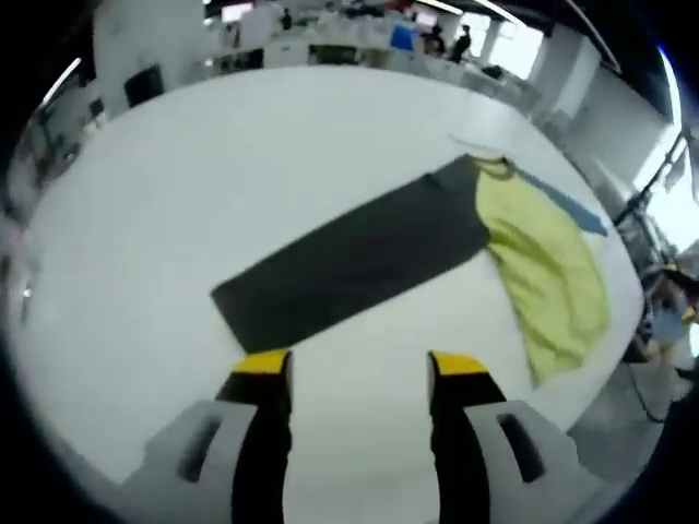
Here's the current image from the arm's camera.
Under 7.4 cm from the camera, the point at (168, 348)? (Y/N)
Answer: N
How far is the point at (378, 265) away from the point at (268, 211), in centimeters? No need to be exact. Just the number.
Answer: 15
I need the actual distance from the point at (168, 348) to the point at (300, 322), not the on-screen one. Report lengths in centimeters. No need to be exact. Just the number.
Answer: 15
